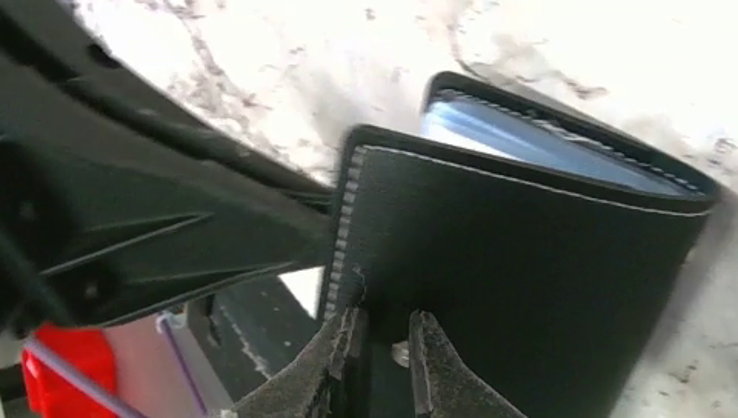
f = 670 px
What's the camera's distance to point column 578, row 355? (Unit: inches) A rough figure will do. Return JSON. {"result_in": 6}
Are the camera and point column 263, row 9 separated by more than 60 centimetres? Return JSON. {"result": false}
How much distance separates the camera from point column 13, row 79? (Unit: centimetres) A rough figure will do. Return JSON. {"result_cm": 16}
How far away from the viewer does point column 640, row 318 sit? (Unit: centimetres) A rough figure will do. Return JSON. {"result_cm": 14}
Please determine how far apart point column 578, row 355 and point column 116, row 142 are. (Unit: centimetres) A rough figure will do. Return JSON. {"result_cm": 12}
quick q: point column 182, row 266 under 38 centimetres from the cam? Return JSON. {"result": true}
